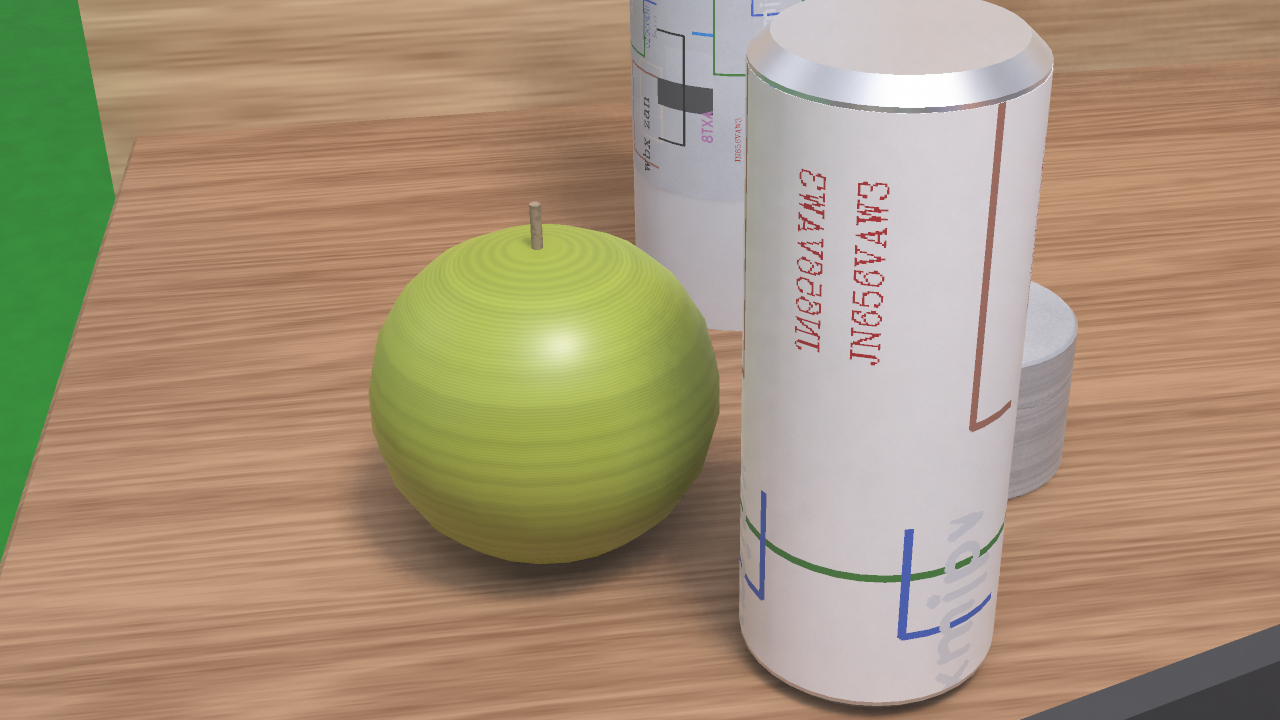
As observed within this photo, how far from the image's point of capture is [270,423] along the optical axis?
44.0cm

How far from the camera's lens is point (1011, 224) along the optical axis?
29.2cm

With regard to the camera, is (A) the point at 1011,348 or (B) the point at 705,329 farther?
(B) the point at 705,329

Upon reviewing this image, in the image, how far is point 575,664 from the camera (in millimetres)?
355

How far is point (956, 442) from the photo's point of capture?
30.8 centimetres

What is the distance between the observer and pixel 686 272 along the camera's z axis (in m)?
0.474

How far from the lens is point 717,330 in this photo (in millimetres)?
479

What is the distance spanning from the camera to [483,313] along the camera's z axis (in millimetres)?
349

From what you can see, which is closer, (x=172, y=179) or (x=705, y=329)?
(x=705, y=329)

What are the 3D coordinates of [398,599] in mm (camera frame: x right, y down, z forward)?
(-53, 53, 376)

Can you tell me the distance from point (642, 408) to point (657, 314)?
0.021 m

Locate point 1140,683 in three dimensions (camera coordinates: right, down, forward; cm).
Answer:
(6.9, 4.5, 23.5)

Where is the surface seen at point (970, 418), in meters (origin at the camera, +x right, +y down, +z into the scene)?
(0.060, 0.011, 0.307)

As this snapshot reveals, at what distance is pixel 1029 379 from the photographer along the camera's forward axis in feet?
1.271

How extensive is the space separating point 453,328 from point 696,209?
130 mm

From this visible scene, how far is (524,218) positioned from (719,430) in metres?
0.141

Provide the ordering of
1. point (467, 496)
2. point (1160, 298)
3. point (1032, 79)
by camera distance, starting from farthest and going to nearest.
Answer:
point (1160, 298) > point (467, 496) > point (1032, 79)

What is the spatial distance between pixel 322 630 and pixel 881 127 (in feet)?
0.560

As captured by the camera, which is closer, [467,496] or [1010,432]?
[1010,432]

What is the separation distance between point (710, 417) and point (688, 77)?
11.5cm

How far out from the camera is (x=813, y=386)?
1.001 ft

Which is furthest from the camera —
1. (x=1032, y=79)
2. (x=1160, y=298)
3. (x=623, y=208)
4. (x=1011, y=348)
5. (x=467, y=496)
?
(x=623, y=208)

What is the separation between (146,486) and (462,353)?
0.114 metres
